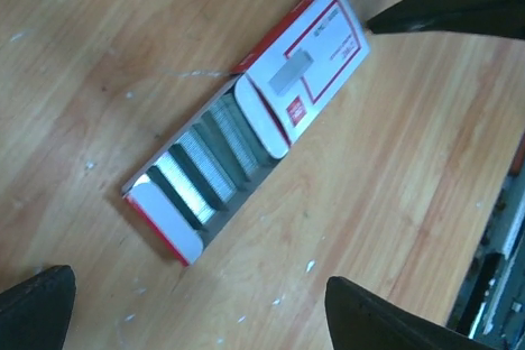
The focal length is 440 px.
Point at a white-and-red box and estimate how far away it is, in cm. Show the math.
Pixel: (297, 67)
Edge pixels: (222, 87), (288, 149)
Size in pixels = √((288 - 222)² + (149 - 87)²) = 91 px
Physical size ≈ 3.9 cm
Distance = focal length × physical size / size in pixels = 440 × 3.9 / 91 = 18.9 cm
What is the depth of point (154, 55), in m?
0.163
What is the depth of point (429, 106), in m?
0.259
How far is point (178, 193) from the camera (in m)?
0.164
